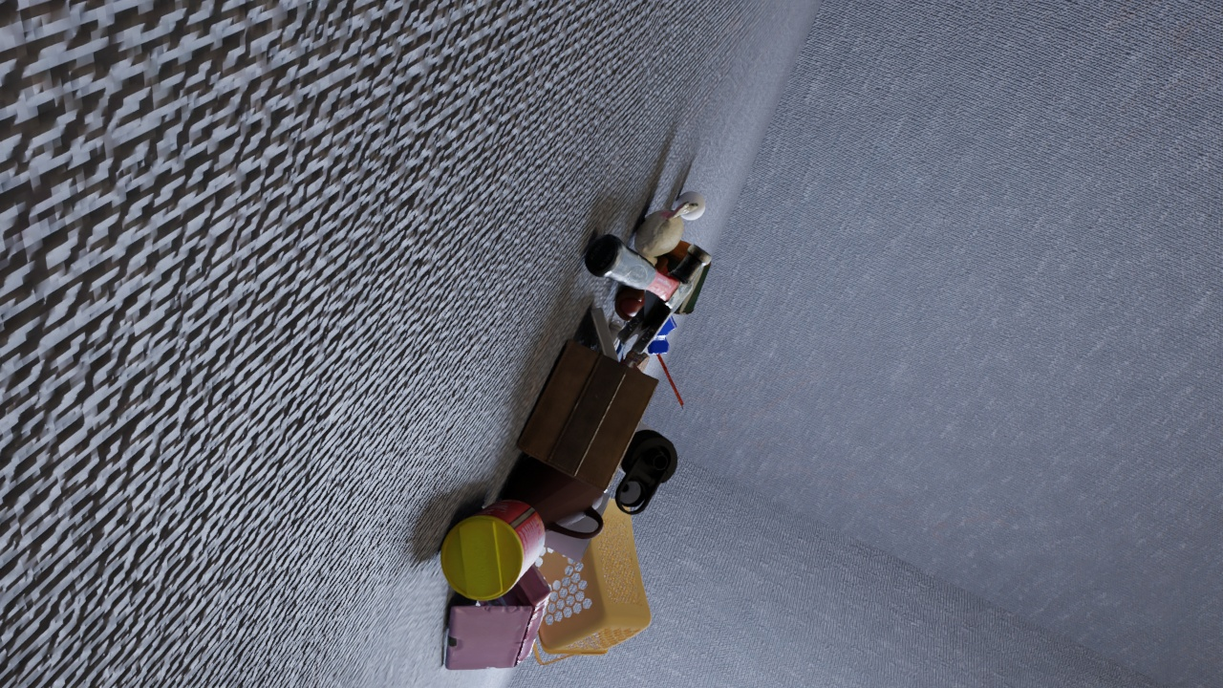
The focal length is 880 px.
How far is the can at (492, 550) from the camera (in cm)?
75.1
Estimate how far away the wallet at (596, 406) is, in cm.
84.5
